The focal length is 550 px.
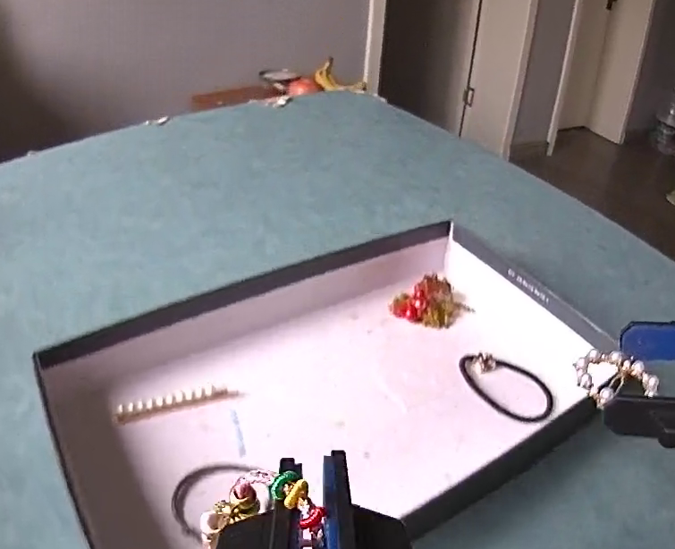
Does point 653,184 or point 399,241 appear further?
point 653,184

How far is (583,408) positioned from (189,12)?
1492mm

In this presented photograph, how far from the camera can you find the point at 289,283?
0.34 metres

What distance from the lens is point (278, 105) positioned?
70.9cm

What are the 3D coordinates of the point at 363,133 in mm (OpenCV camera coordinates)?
(31, -168, 642)

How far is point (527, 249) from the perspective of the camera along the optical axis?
45.4 centimetres

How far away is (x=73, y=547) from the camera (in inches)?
8.24

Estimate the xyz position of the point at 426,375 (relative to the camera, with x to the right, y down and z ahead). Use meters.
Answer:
(0.052, 0.058, 0.317)

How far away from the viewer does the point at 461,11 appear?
238.2cm

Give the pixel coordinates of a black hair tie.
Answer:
(503, 383)

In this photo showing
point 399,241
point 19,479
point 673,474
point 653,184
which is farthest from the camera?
point 653,184

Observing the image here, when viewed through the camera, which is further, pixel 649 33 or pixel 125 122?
pixel 649 33

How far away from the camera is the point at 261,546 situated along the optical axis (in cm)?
8.6

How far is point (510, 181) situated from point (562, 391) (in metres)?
0.31

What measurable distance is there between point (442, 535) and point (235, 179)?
38.4 cm

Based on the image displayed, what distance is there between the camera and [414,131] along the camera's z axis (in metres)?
0.67

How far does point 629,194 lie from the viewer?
8.023 ft

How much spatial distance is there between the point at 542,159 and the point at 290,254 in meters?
2.55
